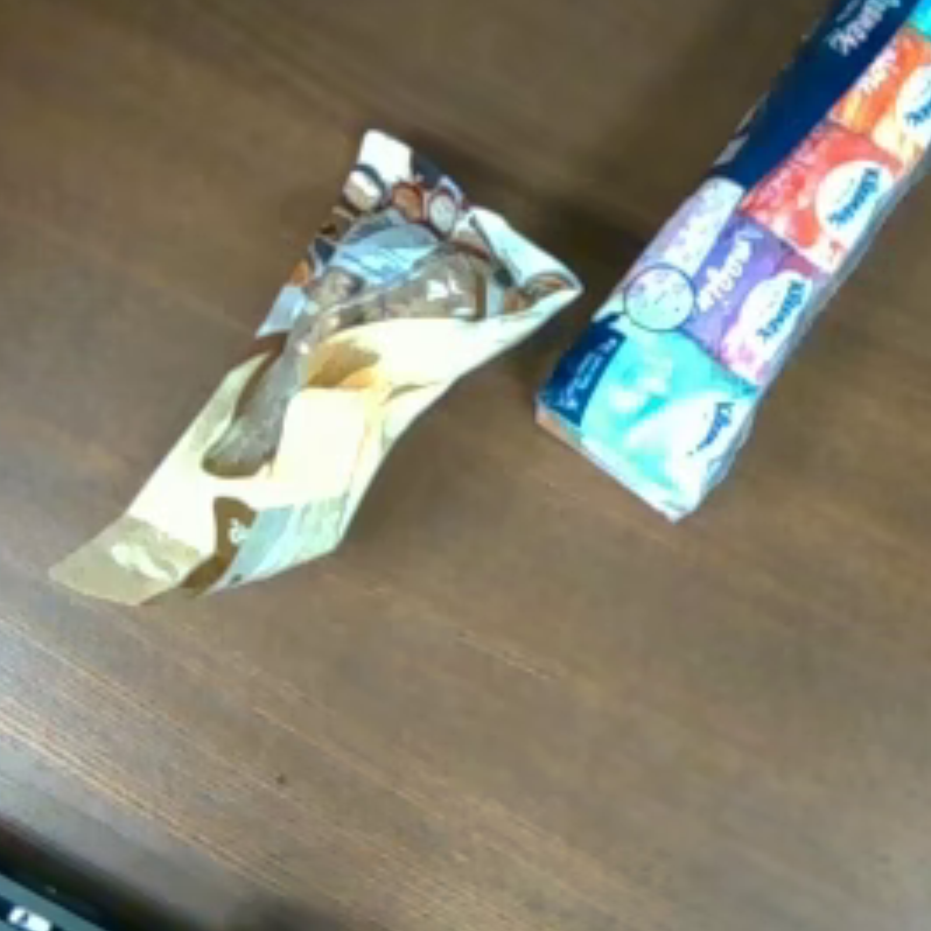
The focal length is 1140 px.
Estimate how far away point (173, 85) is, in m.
0.503
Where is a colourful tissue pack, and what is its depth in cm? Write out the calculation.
Location: (656, 386)
Edge pixels: (718, 158), (861, 253)
Size in pixels = √((861 − 718)² + (253 − 158)²) = 172 px
Physical size ≈ 6.7 cm
Distance from the camera = focal length × physical size ÷ size in pixels = 1140 × 6.7 ÷ 172 = 44.4 cm
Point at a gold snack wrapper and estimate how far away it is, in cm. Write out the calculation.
Location: (425, 288)
Edge pixels: (199, 592), (478, 206)
Size in pixels = √((478 − 199)² + (592 − 206)²) = 476 px
Physical size ≈ 17.8 cm
Distance from the camera = focal length × physical size ÷ size in pixels = 1140 × 17.8 ÷ 476 = 42.6 cm
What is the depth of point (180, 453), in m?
0.443
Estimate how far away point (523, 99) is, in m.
0.509
